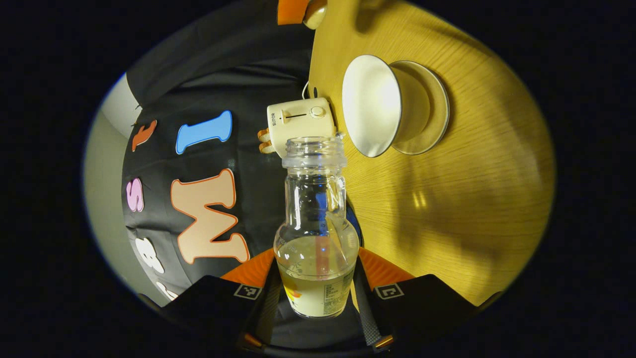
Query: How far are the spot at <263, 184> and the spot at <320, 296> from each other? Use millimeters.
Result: 453 millimeters.
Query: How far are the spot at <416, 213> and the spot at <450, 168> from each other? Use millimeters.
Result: 75 millimeters.
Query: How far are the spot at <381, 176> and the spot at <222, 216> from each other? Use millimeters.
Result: 475 millimeters.
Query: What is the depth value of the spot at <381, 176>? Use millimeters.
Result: 224 millimeters.
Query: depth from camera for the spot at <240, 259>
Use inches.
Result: 16.8 inches.
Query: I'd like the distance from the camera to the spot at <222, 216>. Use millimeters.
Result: 438 millimeters.
